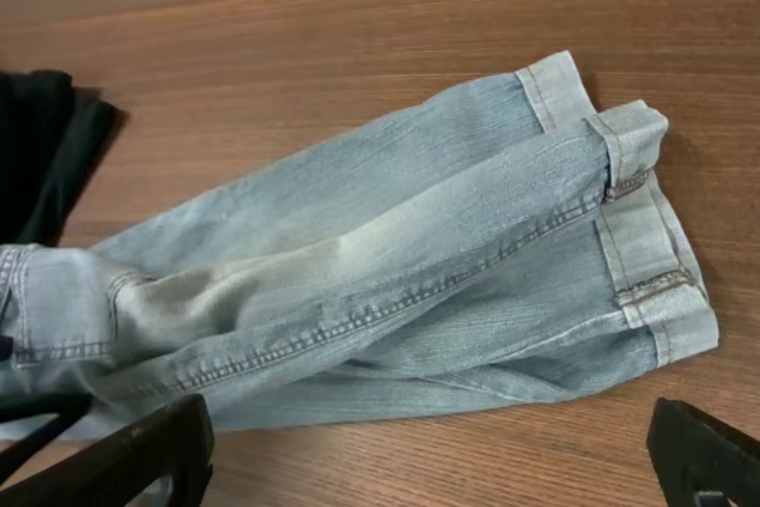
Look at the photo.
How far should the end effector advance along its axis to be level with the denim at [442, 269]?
around 152 millimeters
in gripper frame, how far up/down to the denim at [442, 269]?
down: 42 millimeters
